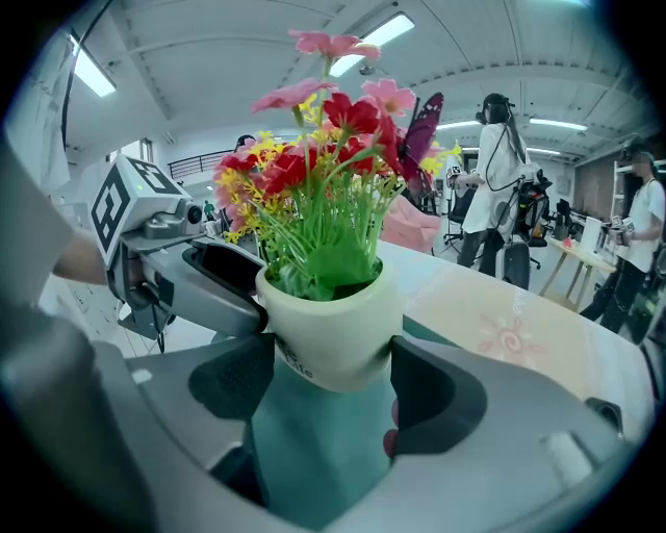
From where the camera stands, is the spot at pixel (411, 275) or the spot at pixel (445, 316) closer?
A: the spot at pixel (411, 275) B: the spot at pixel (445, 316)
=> B
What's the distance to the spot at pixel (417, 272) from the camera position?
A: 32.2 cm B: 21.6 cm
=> A
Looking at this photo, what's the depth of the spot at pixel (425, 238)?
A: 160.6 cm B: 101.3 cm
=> A
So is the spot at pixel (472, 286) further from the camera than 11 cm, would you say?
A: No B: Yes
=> B
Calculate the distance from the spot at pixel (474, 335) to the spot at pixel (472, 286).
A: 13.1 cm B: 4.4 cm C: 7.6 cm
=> A
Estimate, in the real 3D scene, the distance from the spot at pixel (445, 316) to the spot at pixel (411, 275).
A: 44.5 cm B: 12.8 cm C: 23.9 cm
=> B
